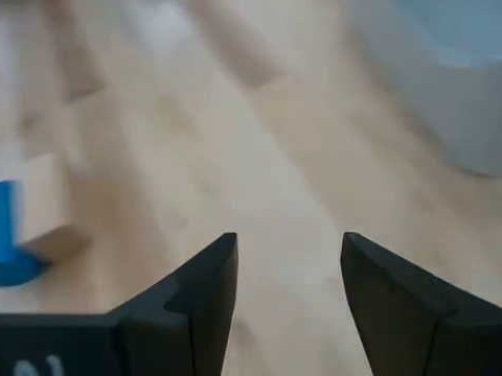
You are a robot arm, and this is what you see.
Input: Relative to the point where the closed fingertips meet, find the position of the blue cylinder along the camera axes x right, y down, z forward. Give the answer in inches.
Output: [-5.9, 1.0, 3.1]
